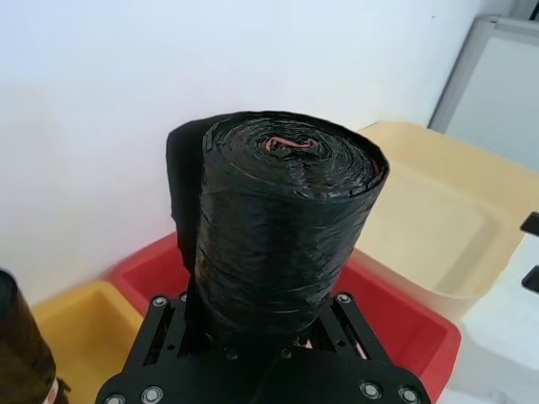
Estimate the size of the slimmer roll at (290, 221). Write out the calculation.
Real size ≈ 7.1 cm
Opposite edges: (283, 338), (298, 114)
Apparent size = √((298 - 283)² + (338 - 114)²) = 225 px
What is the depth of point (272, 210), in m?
0.088
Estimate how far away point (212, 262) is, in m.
0.111
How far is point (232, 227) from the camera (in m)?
0.098
